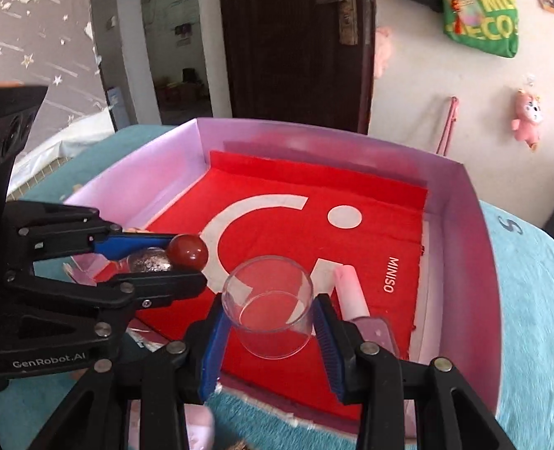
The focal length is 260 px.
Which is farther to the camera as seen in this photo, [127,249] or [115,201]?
[115,201]

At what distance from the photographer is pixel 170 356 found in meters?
0.07

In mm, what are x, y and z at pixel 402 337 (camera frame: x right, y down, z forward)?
(82, 73, 140)

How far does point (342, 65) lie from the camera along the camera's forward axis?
0.72 meters

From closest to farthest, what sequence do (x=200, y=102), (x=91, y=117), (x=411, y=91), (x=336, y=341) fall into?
1. (x=336, y=341)
2. (x=91, y=117)
3. (x=411, y=91)
4. (x=200, y=102)

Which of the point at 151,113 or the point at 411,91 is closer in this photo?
the point at 411,91

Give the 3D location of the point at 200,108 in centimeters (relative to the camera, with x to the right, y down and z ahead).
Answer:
(-114.3, -178.0, 343.9)

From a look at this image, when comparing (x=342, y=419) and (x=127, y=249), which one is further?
(x=127, y=249)

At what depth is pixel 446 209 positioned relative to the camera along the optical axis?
213mm

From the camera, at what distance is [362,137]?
0.728 feet

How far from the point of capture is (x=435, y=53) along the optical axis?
0.71 m

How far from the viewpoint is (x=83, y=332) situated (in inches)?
2.60

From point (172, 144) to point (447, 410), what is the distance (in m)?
0.32

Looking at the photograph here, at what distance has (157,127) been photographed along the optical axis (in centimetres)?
50.9

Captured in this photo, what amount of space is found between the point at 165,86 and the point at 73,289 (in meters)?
4.78

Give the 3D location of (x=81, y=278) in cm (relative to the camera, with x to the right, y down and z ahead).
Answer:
(-15.7, 4.2, 15.6)

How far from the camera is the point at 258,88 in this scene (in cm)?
107.2

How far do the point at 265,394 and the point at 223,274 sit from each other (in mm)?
96

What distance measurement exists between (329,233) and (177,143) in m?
0.20

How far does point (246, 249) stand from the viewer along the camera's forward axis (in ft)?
0.69

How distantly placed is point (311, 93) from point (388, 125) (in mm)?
413

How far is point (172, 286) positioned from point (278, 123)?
198 millimetres

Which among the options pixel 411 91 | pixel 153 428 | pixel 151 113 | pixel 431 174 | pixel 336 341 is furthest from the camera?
pixel 151 113
